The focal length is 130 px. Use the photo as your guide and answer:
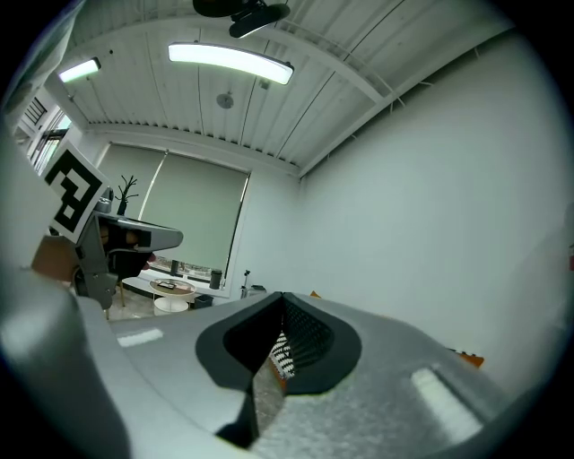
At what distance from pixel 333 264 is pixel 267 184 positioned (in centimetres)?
173.7

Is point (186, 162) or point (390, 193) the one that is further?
point (186, 162)

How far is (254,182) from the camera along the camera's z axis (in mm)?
2264

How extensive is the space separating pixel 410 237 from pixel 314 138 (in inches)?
72.38

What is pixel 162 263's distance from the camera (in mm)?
1676

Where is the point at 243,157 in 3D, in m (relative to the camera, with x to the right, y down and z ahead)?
(-0.769, -1.249, 2.182)

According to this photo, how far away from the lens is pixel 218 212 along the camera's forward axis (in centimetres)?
210.3

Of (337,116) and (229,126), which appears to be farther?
(229,126)

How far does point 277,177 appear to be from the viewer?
2.46 metres

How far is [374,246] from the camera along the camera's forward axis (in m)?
1.03

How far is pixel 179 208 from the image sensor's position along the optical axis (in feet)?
6.13

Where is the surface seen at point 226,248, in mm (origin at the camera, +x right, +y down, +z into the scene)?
(-979, 342, 2073)

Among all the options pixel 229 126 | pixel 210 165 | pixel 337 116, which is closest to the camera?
pixel 337 116

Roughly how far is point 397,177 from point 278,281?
209.0cm

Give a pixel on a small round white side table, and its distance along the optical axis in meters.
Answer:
(170, 288), 1.132 meters

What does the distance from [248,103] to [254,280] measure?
98.86 inches

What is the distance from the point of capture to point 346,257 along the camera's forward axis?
1.27m

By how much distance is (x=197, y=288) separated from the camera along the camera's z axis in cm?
166.6
